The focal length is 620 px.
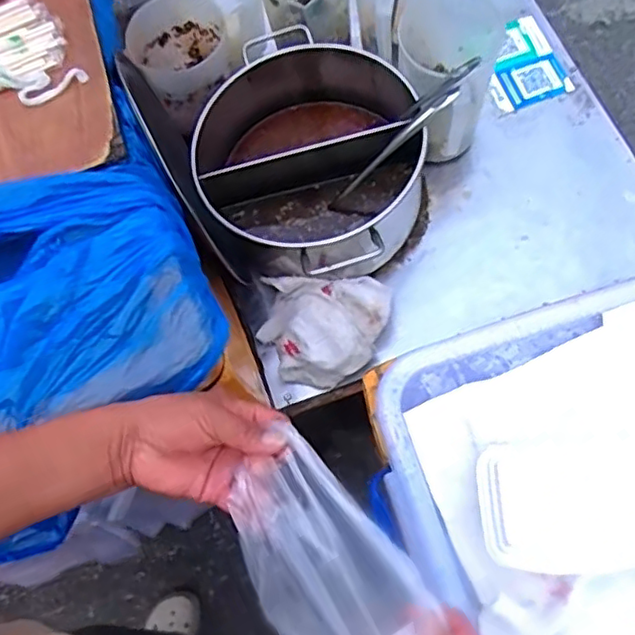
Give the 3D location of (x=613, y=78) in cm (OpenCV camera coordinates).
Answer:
(82.4, -66.6, 173.5)

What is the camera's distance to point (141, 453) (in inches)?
18.45

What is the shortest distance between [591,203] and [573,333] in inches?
12.11

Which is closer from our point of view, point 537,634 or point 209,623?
point 537,634

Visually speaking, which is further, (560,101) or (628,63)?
(628,63)

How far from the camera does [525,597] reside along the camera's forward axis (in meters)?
0.602

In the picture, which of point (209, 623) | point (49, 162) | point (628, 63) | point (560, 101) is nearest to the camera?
point (49, 162)

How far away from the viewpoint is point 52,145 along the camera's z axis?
0.646 m

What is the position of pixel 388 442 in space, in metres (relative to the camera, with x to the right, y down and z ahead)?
(0.076, 0.134, 0.665)

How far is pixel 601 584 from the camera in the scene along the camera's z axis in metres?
0.580

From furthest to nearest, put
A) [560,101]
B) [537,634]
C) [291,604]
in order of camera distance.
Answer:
[560,101], [537,634], [291,604]

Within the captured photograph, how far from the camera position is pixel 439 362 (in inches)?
26.98

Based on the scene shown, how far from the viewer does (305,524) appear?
44.2 centimetres

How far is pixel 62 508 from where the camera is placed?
0.453 meters

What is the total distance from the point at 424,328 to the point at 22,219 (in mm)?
519

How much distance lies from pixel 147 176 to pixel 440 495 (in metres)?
0.446

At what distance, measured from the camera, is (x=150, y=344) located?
0.553m

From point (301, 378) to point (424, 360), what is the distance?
0.216 metres

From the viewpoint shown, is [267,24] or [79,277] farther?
[267,24]

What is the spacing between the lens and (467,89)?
0.752 metres

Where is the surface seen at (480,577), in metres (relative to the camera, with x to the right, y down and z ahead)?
(0.162, 0.259, 0.617)

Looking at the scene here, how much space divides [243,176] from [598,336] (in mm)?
491

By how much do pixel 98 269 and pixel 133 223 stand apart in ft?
0.181
